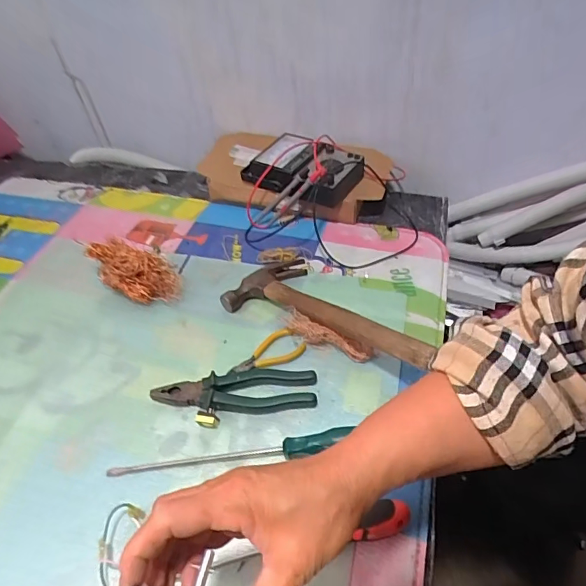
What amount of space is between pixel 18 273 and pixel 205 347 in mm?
336

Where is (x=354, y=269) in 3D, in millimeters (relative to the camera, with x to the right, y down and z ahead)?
(91, -35, 685)

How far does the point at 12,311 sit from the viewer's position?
2.153ft

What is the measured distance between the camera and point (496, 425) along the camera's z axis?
0.972 ft

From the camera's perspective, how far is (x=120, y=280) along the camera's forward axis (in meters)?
0.644

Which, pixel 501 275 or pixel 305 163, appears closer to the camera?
pixel 305 163

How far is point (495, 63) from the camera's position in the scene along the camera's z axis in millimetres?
802

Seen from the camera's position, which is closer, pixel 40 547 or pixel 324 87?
pixel 40 547

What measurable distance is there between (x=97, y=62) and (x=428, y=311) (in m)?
0.706

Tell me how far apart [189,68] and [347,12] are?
0.372 metres

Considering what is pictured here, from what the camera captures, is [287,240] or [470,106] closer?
[287,240]

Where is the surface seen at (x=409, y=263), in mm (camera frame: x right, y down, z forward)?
(175, -44, 691)

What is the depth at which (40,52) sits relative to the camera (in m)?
0.812

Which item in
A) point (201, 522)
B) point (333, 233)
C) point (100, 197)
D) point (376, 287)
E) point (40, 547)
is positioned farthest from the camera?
point (100, 197)

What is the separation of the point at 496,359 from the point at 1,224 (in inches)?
32.19

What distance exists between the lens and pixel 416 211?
787 millimetres

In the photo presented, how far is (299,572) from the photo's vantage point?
254 millimetres

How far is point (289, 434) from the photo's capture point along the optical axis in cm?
51.7

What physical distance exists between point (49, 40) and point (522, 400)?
0.908m

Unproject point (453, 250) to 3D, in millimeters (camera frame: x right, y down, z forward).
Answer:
(312, -82, 892)

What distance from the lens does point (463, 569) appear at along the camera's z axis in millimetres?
671

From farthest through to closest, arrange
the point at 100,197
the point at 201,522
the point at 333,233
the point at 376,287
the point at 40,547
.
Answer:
the point at 100,197 > the point at 333,233 > the point at 376,287 > the point at 40,547 > the point at 201,522

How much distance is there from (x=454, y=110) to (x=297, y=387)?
0.653 metres
